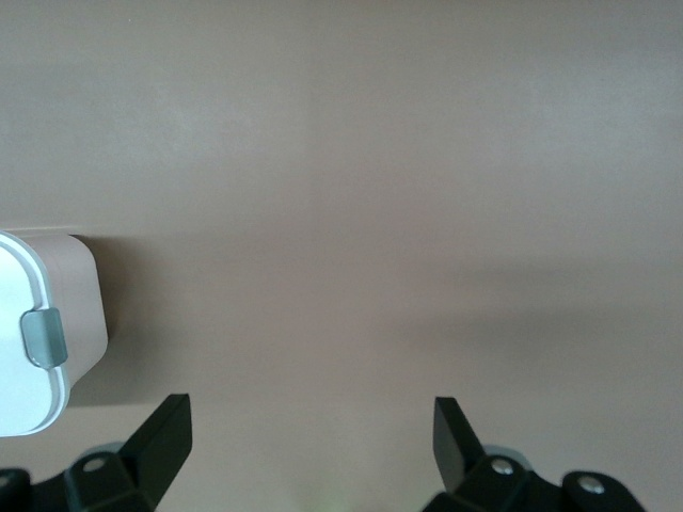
How far would the fingers have to move in a straight line to touch the lid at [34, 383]?

17.6 in

